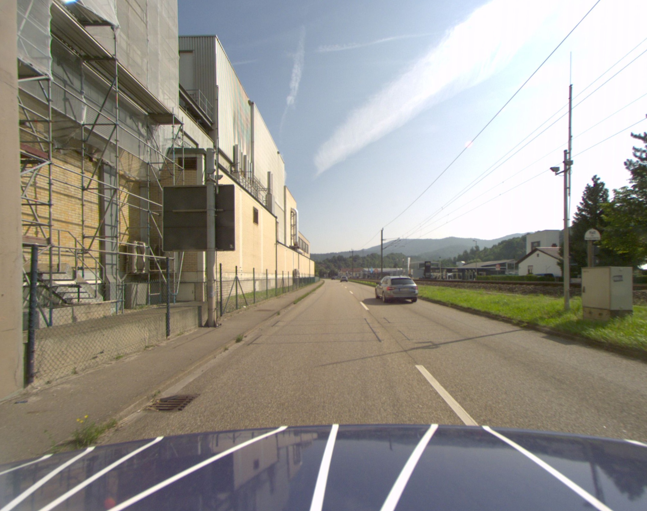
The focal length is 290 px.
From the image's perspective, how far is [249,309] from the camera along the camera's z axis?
530 inches

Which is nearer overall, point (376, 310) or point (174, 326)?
point (174, 326)

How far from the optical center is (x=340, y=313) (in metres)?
12.9

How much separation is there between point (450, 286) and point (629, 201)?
18551mm

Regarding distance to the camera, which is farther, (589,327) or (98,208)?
(98,208)

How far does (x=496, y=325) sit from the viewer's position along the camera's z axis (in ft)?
29.0

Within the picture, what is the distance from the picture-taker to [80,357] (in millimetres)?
4652

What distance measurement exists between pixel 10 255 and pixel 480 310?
478 inches

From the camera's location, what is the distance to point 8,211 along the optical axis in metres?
3.79

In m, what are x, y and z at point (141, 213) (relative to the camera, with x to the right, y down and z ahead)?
(-8.18, -1.85, 13.79)

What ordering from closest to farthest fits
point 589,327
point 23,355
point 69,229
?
point 23,355
point 589,327
point 69,229

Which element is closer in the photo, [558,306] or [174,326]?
[174,326]

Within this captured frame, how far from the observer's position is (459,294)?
16.9 metres

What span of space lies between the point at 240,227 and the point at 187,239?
33.2 feet

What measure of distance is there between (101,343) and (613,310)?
1048 centimetres

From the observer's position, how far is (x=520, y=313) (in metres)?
9.04

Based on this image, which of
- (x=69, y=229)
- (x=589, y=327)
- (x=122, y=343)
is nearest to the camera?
(x=122, y=343)

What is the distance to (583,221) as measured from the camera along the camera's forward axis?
34.9 meters

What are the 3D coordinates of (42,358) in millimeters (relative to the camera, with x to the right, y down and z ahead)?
(-3820, 1423, 4076)

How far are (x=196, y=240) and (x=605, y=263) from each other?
4326cm

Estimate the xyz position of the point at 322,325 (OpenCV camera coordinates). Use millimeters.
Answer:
(-24, 2410, 9876)

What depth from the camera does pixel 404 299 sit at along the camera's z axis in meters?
13.0

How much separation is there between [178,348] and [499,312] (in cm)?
972
